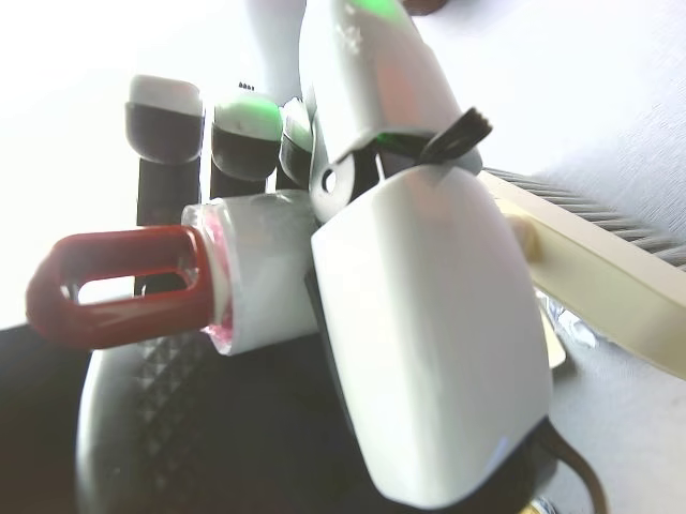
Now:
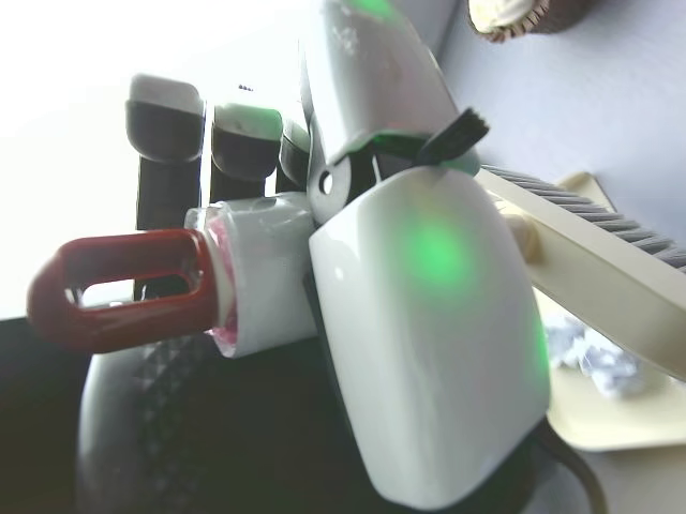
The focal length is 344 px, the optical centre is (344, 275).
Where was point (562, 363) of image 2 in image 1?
hidden
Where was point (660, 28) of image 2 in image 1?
[502, 31]
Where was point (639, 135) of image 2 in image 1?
[495, 123]
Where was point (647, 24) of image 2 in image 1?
[493, 27]
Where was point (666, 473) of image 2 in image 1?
[552, 401]
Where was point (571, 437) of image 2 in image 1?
hidden
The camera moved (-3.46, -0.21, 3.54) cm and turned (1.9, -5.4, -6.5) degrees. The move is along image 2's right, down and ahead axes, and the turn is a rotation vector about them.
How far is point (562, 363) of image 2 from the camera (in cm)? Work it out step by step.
Same point in image 1: hidden, so can't triangulate
Estimated depth ≈ 25.8 cm
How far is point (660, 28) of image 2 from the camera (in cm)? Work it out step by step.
Same point in image 1: (502, 31)
Lens distortion: too large to triangulate
Estimated depth ≈ 17.5 cm
